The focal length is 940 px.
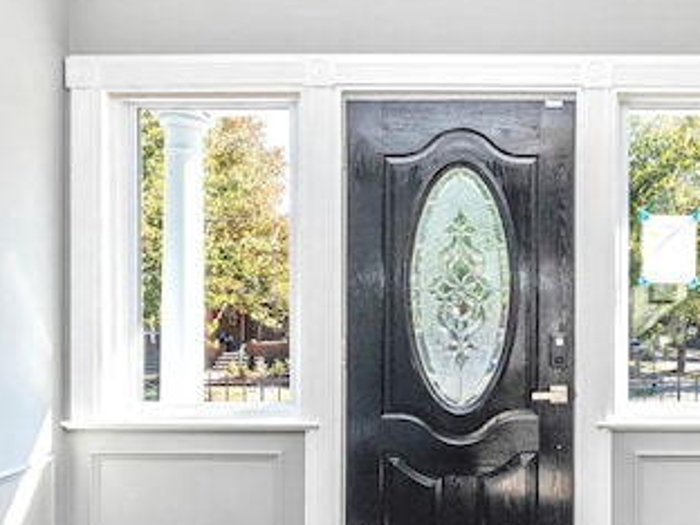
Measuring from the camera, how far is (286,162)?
395 cm

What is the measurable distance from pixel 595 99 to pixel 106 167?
1975mm

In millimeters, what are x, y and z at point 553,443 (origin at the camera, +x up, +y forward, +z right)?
(-727, 3668, 816)

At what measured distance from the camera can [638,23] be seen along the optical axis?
3655 millimetres

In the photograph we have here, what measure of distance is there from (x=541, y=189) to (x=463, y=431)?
40.5 inches

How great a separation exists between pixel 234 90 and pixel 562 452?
6.40 ft

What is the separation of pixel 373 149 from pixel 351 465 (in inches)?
50.3

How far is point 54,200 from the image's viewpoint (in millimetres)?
3874

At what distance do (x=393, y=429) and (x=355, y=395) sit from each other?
21 centimetres

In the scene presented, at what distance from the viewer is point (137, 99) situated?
4.00 meters

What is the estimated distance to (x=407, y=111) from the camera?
3808mm

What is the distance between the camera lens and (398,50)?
378cm

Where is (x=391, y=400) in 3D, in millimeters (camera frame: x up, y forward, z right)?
(-558, 3775, 172)

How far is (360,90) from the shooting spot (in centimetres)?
380

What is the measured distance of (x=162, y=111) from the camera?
4037 millimetres

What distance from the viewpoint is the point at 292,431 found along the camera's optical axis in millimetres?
3764

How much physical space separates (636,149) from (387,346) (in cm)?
130

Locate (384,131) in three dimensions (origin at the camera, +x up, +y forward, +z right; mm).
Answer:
(527, 3817, 148)
